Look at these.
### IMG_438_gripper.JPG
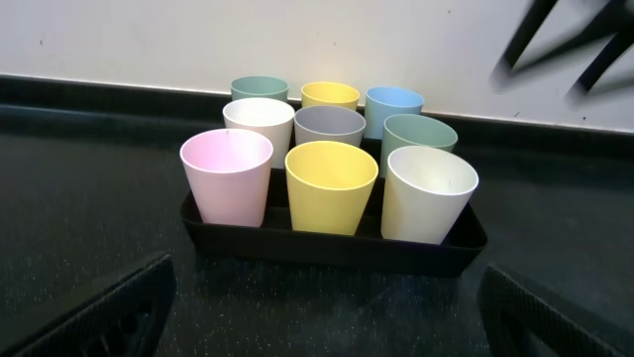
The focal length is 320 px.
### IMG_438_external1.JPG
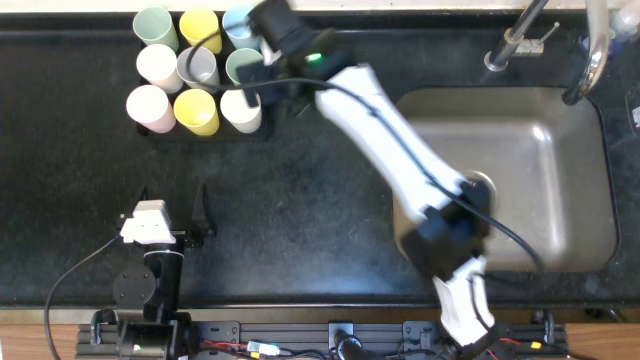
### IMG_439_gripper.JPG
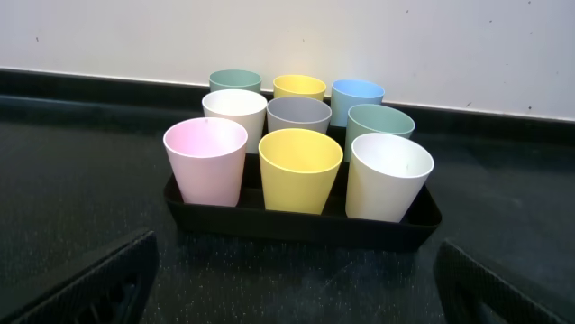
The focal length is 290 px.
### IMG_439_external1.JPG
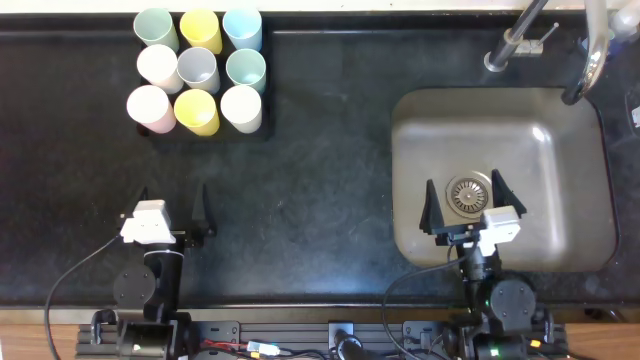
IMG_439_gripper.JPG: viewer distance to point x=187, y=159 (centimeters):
23.8
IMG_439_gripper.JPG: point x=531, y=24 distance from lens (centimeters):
42.4
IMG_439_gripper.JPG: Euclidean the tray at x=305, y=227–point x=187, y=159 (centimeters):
12.0
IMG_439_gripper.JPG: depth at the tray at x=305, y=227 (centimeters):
26.6
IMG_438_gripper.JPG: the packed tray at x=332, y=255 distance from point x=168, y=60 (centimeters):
38.8
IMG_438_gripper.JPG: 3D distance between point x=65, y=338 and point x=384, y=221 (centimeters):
25.4
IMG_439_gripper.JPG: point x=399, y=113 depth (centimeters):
35.6
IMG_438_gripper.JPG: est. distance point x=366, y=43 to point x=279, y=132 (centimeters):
21.1
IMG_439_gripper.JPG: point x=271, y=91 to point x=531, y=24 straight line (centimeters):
39.1
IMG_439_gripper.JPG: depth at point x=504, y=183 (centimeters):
40.7
